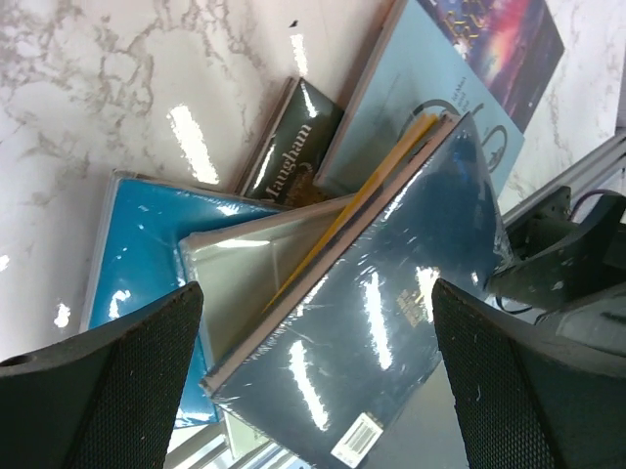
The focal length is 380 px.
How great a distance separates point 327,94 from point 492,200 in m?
0.14

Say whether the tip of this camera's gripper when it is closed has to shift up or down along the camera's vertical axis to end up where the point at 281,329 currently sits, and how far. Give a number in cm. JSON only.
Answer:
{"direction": "down", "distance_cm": 2.8}

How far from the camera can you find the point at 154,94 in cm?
22.0

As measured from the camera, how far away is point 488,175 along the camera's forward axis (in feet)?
0.85

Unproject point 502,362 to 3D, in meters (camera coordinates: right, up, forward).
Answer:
(0.043, -0.030, 0.089)

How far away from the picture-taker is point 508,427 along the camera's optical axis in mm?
87

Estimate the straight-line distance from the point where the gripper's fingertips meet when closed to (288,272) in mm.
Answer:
83

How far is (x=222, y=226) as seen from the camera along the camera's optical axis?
0.22m

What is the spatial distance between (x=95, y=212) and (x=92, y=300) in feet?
0.18

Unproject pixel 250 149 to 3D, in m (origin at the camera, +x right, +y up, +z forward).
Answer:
(-0.047, 0.060, 0.263)

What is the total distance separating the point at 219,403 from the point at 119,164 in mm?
144

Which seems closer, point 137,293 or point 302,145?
point 137,293

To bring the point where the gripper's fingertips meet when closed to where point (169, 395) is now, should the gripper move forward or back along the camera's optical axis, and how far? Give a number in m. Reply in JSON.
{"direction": "back", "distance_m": 0.034}

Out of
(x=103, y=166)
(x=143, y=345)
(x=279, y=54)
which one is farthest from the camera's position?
(x=279, y=54)

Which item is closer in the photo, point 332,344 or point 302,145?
point 332,344

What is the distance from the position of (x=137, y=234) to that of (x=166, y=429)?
0.11 meters

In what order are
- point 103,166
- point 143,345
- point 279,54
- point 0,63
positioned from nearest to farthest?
1. point 143,345
2. point 0,63
3. point 103,166
4. point 279,54

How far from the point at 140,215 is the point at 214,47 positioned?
11.5 cm

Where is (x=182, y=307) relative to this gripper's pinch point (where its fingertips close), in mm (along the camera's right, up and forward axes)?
(-43, -5, -23)

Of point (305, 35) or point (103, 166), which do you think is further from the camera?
point (305, 35)

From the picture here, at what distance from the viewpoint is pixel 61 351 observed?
8.1 centimetres

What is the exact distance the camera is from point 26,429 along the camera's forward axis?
0.06m

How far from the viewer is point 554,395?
0.229 ft

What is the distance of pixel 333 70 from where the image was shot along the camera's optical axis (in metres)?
0.28

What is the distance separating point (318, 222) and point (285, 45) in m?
0.12

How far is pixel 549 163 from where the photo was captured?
1.661 feet

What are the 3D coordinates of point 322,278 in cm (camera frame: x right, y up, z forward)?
(0.2, -2.2, 19.8)
